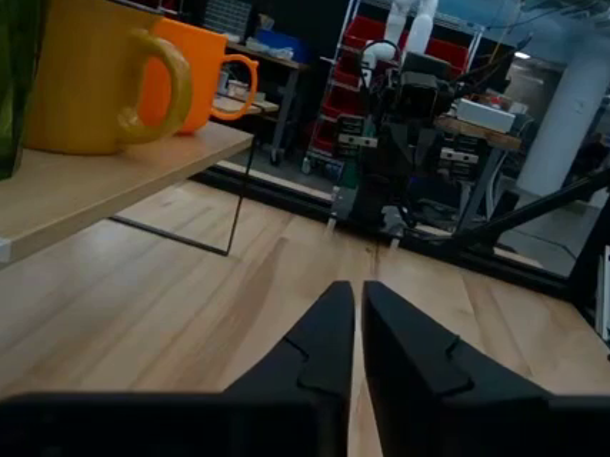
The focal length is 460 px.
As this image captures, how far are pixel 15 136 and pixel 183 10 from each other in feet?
16.91

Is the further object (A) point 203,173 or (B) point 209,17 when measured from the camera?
(B) point 209,17

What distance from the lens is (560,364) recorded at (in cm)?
53.0

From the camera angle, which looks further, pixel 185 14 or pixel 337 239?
pixel 185 14

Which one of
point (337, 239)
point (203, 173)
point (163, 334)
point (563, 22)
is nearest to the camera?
point (163, 334)

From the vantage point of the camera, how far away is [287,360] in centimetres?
6.7

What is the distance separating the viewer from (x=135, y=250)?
0.51m

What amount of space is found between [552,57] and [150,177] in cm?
540.0

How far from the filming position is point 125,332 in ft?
1.25

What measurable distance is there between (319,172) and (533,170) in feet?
7.60

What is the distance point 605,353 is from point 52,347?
0.64 meters

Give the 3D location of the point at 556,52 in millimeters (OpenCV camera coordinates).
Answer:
(2597, -1822, 4639)

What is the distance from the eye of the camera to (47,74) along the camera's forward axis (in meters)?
0.26

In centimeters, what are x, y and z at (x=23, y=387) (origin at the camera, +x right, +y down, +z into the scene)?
(-18.2, 10.3, 30.4)

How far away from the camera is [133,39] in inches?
10.93

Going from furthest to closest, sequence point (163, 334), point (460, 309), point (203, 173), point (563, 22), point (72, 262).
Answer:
point (563, 22), point (203, 173), point (460, 309), point (72, 262), point (163, 334)

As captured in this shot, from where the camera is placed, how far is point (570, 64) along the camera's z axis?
15.188 feet

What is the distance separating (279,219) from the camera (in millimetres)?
730

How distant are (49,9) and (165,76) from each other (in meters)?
0.13

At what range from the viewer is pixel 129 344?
370mm

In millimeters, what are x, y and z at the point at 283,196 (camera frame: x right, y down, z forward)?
(-36, -55, 795)

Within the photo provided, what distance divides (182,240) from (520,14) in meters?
5.19

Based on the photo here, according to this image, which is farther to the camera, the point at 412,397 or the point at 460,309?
the point at 460,309
